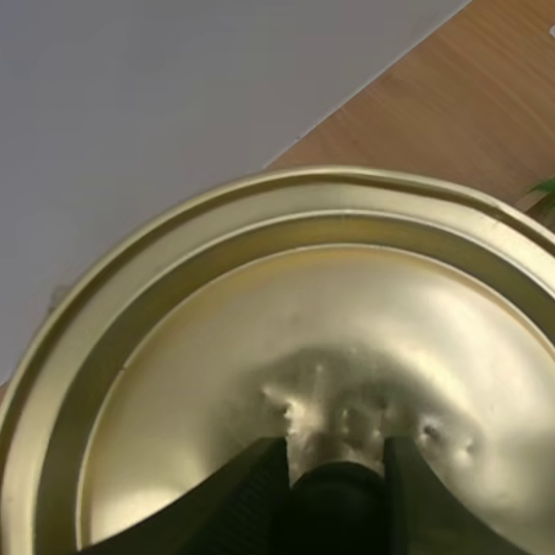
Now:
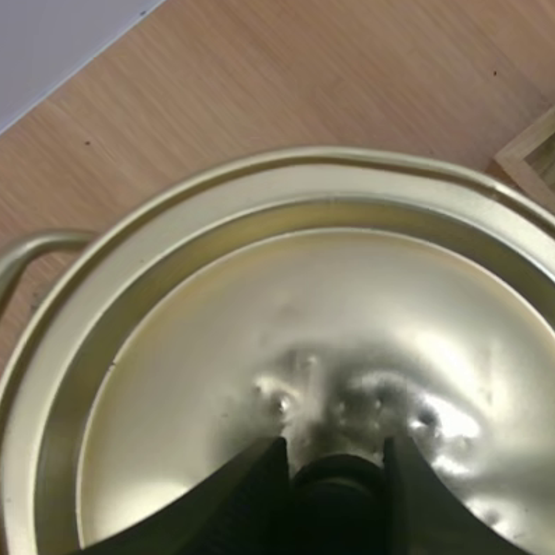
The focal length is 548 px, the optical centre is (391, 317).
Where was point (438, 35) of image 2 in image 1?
[471, 145]
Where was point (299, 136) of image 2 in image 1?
hidden
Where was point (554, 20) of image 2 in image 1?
[546, 133]
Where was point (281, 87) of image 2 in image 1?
hidden
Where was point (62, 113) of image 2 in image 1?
hidden
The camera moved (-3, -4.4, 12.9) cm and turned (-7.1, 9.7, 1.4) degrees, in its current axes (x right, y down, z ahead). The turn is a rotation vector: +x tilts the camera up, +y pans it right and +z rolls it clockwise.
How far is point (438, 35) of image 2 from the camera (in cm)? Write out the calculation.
Same point in image 1: (471, 145)
Lens distortion: small
Corrected for the turn = (471, 145) rotated by (7.1, -9.7, -1.4) degrees = (374, 68)
Parallax in x = 374 − 438 = -64 px
Pixels from centre = 374 − 391 = -17 px
Depth = (focal length × move right − pixels from centre × move ahead) ÷ parallax = (548 × (-3) − (-17) × 12.9) ÷ (-64) = (-1644 − (-219.3)) ÷ (-64) = -1424.7 ÷ (-64) = 22.3 cm
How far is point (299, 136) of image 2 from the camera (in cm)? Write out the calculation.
Same point in image 1: hidden, so can't triangulate
Depth ≈ 22.6 cm
